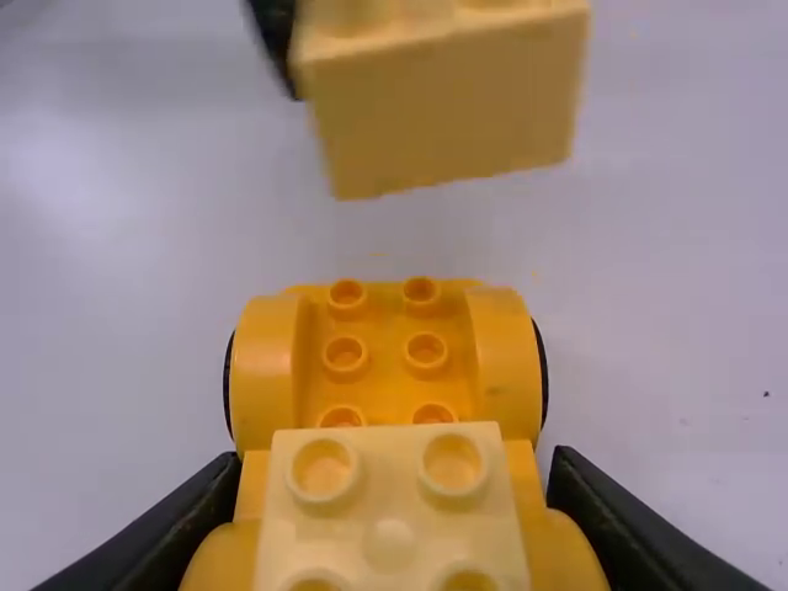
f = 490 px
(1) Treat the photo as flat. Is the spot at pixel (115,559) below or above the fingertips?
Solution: below
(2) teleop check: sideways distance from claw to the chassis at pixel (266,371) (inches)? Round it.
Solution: left 1 in
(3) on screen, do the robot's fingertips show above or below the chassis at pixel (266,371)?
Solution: below
